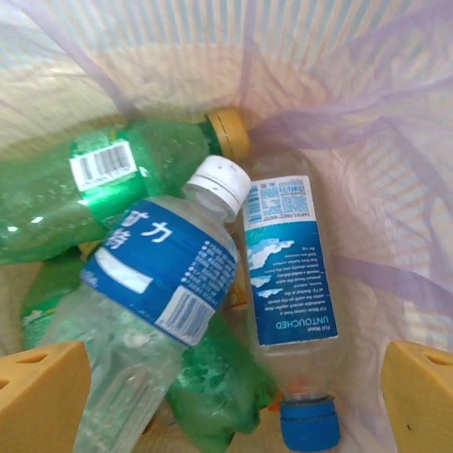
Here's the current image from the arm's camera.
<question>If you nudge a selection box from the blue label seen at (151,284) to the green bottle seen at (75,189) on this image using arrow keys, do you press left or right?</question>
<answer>left</answer>
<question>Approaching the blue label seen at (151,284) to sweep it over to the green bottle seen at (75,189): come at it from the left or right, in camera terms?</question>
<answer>right</answer>
